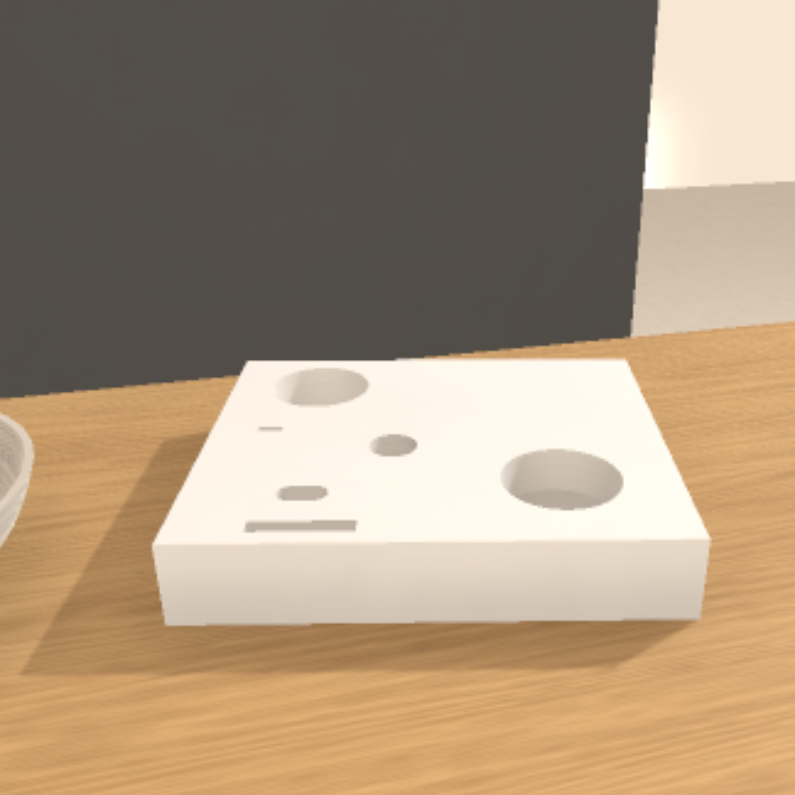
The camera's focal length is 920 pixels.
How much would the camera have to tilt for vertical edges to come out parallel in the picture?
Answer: 24 deg
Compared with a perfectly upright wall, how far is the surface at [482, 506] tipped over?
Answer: 90 deg
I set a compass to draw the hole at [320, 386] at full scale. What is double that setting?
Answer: 4.5cm
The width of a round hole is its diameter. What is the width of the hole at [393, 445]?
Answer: 2.0cm
